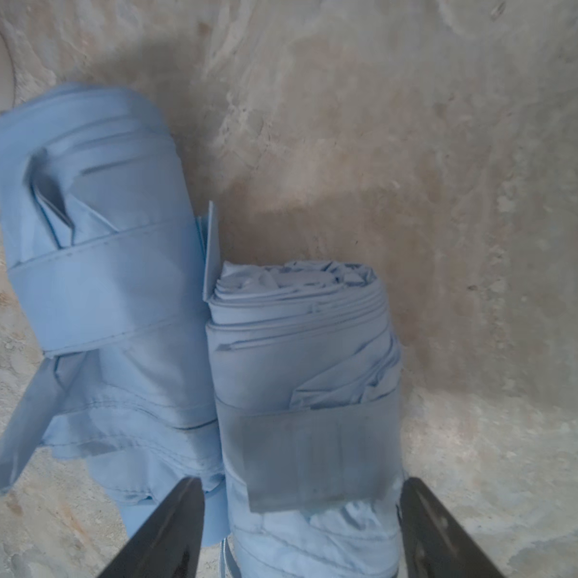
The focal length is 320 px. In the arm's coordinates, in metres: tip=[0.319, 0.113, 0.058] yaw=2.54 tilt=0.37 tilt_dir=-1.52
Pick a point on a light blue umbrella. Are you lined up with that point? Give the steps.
Light blue umbrella: pixel (104, 237)
Spot straight below the gripper: (300, 489)
Gap right in the image ≈ -0.062 m
Gap up in the image ≈ 0.068 m
Image right, in the arm's axes = (cos(yaw), sin(yaw)) = (cos(2.54), sin(2.54)) = (-0.824, 0.566)
Image up, in the arm's axes = (-sin(yaw), cos(yaw)) = (-0.566, -0.824)
Move = gap right × image right + gap up × image up = -0.062 × (-0.824, 0.566) + 0.068 × (-0.566, -0.824) = (0.013, -0.091) m
New position = tip + move = (0.319, 0.113) + (0.013, -0.091) = (0.332, 0.022) m
Length of the move = √(0.013² + (-0.091)²) = 0.092 m
Lined up (within 0.02 m)? 0.092 ≥ 0.02, so no
